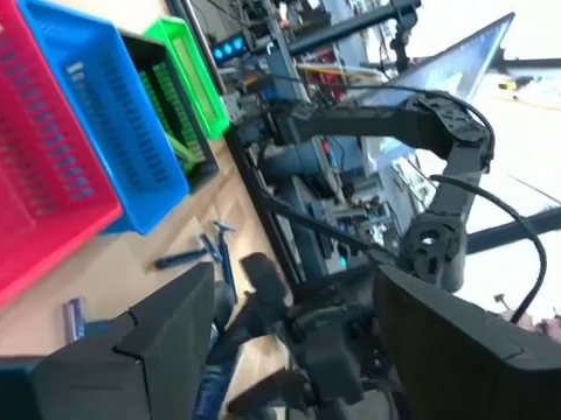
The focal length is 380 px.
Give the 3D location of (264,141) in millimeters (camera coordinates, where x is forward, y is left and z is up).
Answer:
(792, 34, 143)

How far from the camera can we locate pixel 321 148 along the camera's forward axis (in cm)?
128.7

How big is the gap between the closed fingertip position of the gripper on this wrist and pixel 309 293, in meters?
0.843

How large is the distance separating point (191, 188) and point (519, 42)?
4.121 m

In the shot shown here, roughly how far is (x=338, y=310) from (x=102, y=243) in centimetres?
21.7

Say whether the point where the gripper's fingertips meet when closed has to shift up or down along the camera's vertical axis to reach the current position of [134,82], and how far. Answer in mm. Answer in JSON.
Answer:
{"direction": "up", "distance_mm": 136}

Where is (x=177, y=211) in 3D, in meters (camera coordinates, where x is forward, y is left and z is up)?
(0.460, 0.128, -0.002)

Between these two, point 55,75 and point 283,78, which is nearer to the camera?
point 55,75

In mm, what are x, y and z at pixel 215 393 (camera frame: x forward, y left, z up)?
(314, 55, -155)

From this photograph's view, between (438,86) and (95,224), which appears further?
(438,86)

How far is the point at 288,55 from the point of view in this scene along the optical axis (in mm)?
1219

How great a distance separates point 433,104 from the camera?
53.3 cm

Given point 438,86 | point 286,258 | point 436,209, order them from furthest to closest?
1. point 438,86
2. point 286,258
3. point 436,209

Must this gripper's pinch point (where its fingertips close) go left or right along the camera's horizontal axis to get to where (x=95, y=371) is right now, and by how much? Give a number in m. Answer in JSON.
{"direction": "left", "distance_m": 0.027}

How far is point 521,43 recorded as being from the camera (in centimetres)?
350.7

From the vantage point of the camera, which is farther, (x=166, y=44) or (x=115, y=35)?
(x=166, y=44)

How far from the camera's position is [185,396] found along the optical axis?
79mm

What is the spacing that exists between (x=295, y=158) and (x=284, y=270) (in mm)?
408

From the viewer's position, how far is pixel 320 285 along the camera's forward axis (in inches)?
36.30

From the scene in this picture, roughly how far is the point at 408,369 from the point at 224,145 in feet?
2.356

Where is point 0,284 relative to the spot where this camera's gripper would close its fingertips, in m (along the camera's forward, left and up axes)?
(0.045, 0.125, -0.012)

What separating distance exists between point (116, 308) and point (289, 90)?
3.309 feet

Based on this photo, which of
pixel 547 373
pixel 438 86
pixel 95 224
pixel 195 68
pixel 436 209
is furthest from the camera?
pixel 438 86

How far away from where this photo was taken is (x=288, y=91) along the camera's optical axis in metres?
1.196

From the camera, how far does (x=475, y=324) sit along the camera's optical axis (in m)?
0.071

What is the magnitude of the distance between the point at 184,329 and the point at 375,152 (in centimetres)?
158.6

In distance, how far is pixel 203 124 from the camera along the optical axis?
0.469 meters
